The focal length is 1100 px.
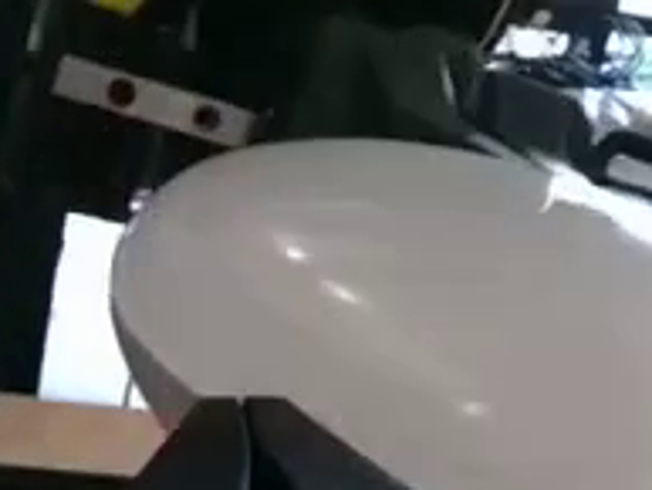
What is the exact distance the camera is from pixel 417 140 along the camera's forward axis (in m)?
0.229

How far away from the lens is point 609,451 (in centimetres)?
15.6

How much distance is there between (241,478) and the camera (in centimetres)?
8.5

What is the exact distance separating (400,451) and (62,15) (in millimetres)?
131

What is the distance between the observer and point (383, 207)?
0.620 feet

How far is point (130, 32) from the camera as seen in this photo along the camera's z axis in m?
0.238

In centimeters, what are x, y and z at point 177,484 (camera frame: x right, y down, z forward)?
(-1.1, 1.8, 8.3)

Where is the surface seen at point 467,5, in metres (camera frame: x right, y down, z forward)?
(0.033, -0.059, 0.278)

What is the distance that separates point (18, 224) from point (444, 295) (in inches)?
27.46

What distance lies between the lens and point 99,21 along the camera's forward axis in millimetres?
235

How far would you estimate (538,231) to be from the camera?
0.633ft

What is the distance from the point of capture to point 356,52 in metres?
0.235

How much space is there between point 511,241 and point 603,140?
0.311ft

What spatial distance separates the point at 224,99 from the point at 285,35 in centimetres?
2.0

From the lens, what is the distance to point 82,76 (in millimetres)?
232

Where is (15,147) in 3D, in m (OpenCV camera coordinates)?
(-0.067, -0.021, 0.231)
